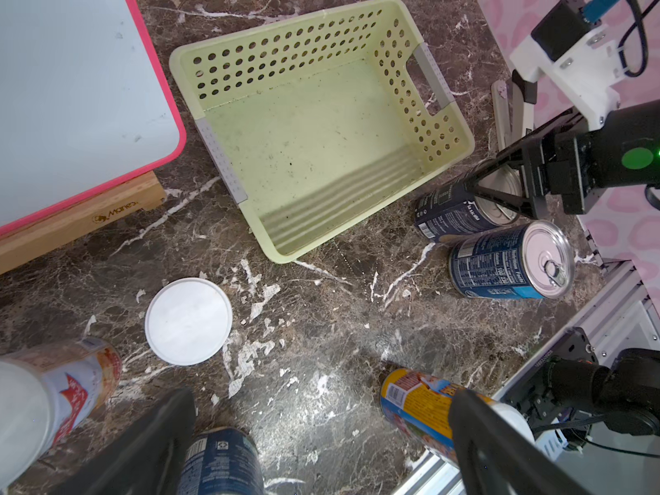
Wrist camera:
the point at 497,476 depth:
8.1 cm
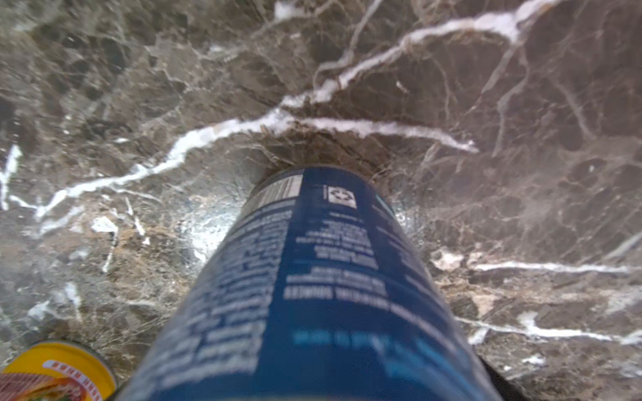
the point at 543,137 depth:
12.9 cm
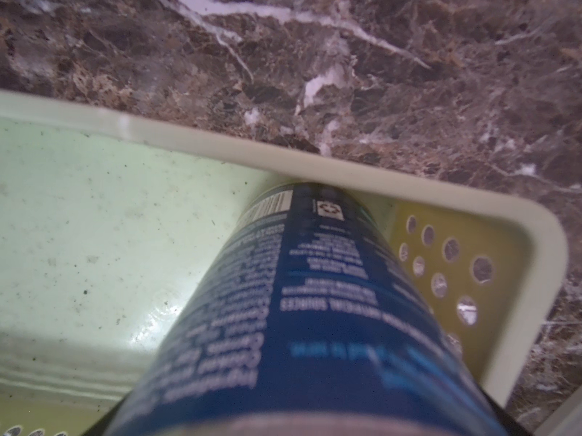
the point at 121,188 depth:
14.7 cm
